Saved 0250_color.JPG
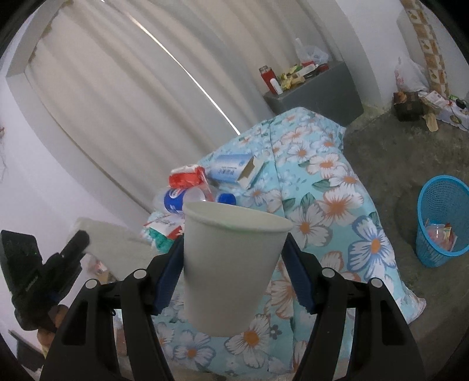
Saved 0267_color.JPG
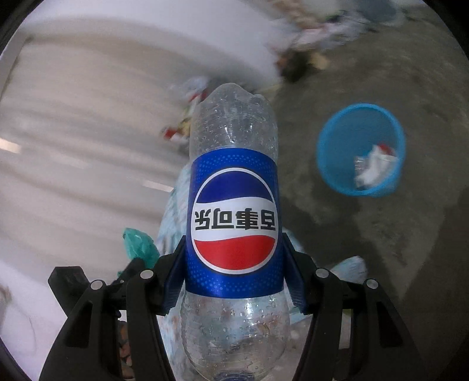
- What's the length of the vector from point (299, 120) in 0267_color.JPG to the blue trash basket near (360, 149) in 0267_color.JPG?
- Around 0.437 m.
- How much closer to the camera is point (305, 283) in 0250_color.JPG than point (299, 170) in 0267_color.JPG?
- 0.728 m.
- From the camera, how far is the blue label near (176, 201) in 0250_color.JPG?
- Around 0.359 m.
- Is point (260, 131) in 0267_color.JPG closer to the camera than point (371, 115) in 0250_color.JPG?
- Yes.
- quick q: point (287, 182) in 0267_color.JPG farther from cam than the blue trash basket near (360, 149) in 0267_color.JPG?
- Yes.
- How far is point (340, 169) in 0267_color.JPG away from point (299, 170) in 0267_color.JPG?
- Around 0.307 m.
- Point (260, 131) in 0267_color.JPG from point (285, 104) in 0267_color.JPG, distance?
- Around 1.051 m.
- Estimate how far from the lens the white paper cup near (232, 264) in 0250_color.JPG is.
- Around 0.082 m.
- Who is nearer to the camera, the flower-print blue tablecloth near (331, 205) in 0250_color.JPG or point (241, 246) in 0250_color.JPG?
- Point (241, 246) in 0250_color.JPG.
